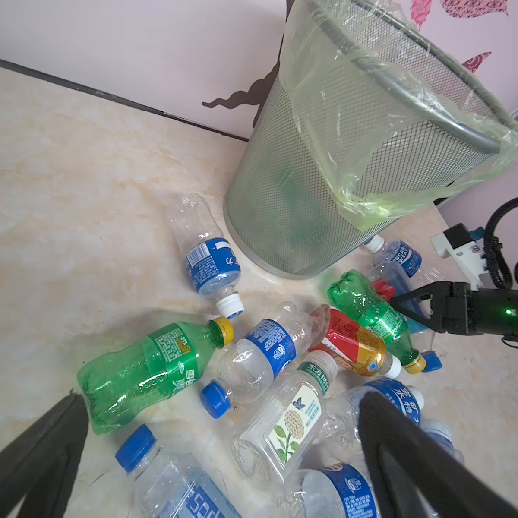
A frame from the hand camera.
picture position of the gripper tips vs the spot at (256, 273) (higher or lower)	lower
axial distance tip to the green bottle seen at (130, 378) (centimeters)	12
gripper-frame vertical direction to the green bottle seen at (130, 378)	down
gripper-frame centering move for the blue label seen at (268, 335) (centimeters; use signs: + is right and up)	(6, -14)
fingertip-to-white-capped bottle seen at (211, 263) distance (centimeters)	26
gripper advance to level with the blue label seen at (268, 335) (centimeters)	19
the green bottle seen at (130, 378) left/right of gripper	left
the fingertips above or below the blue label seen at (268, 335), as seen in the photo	below
